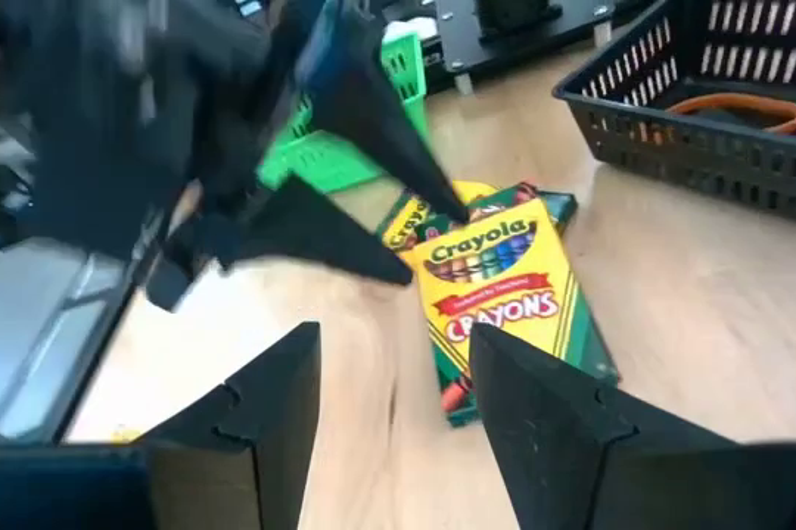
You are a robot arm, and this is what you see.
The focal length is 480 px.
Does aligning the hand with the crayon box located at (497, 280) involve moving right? yes
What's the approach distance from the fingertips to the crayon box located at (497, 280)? 11.6cm
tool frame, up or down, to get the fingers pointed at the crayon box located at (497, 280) down
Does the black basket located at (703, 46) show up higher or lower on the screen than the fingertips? higher
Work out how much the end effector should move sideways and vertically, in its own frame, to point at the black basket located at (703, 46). right: 19.1cm, then up: 7.6cm
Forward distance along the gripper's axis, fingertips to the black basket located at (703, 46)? 20.7cm
